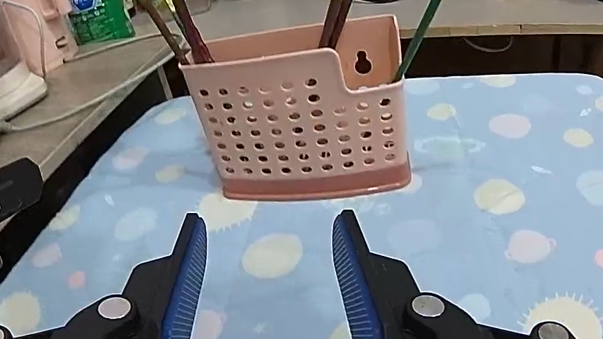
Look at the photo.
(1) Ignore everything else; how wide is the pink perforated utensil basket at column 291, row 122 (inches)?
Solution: 7.0 in
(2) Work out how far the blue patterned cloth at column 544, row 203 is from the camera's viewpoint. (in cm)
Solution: 31.1 cm
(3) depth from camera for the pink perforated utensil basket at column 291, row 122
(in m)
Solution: 0.362 m
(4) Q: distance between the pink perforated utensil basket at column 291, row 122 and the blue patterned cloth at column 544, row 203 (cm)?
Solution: 23.6 cm
